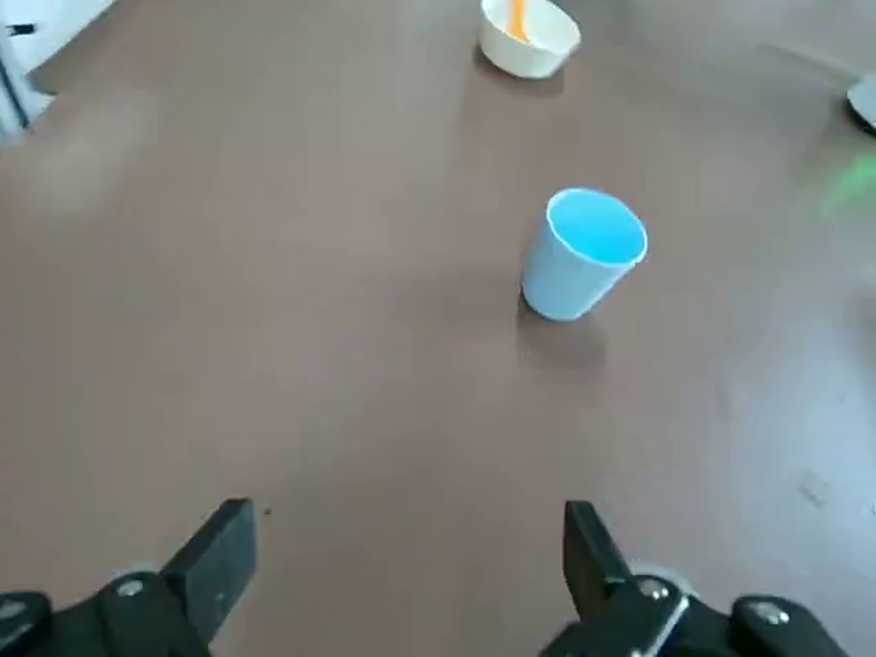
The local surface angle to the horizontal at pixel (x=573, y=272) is 84 deg.
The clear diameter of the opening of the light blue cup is 2.7 inches.
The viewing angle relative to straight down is 36 deg.
